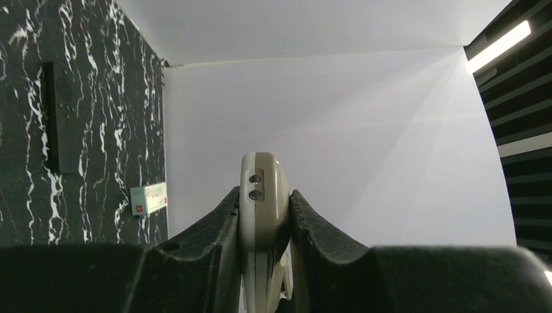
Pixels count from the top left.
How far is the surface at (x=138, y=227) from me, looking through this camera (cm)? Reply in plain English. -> About 58.5 cm.
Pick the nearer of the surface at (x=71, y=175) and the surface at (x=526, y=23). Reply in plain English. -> Going with the surface at (x=71, y=175).
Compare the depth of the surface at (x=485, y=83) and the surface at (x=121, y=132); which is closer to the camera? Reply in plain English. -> The closer one is the surface at (x=121, y=132).
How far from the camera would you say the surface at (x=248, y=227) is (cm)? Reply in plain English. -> Estimated at 11.2 cm.
